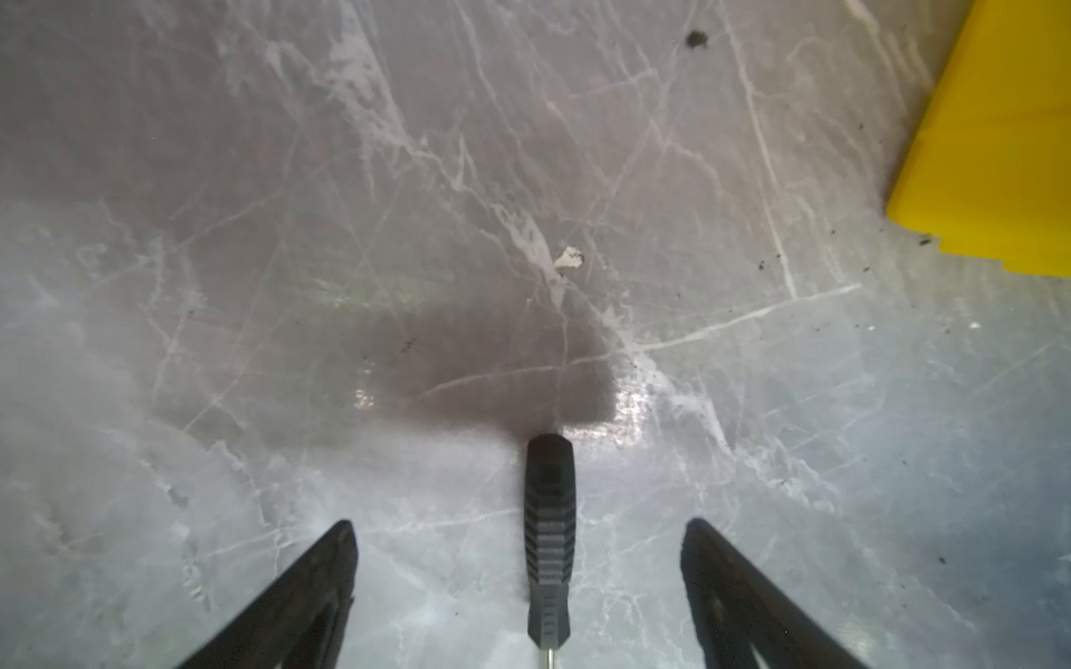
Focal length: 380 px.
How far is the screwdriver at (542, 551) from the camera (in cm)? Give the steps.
Real span ≈ 1.5 cm
Endpoints: (525, 551), (574, 551)
Span in the image = 574 - 525 = 49 px
Distance = focal length · real span / span in the image = 380 · 1.5 / 49 = 11.6 cm
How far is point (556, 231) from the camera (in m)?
0.107
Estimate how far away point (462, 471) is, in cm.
12.5
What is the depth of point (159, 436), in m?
0.113
